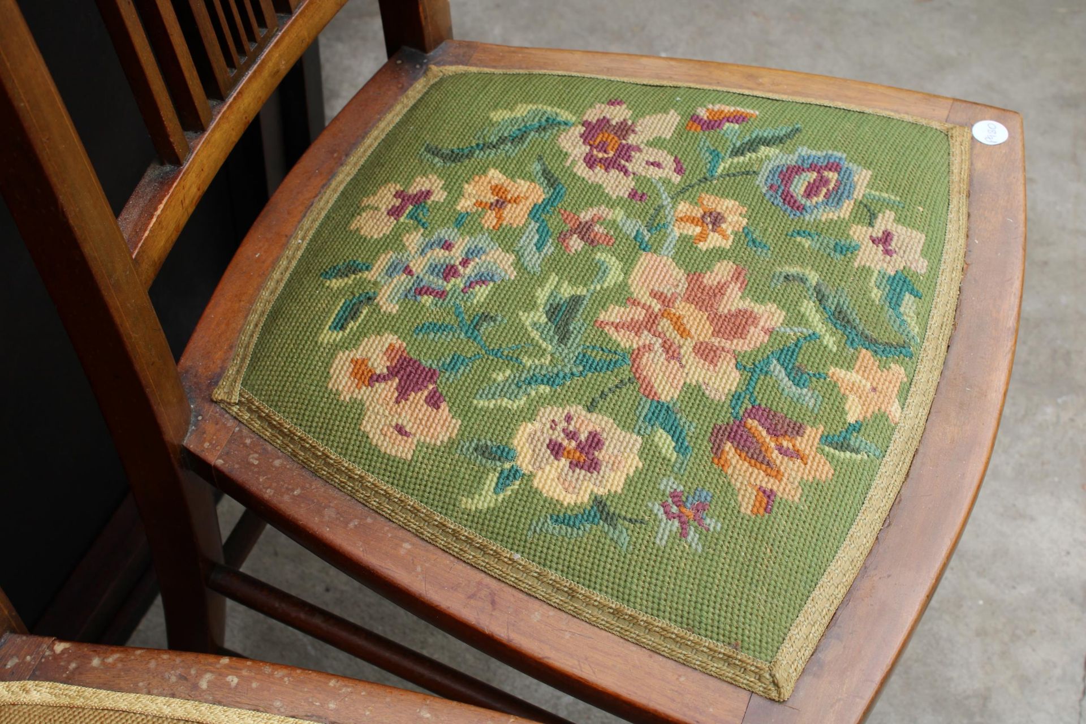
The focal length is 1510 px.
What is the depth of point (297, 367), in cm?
74.0
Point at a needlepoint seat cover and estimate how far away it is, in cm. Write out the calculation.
Pixel: (623, 344)
Edges: (253, 311), (937, 376)
Apparent size = sqrt((937 - 253)^2 + (376 - 311)^2) = 687 px
Real size ≈ 34.0 cm
Depth = focal length * real size / apparent size = 1510 * 34.0 / 687 = 74.7 cm
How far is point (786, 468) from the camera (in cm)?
71.1
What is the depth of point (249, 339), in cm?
75.4
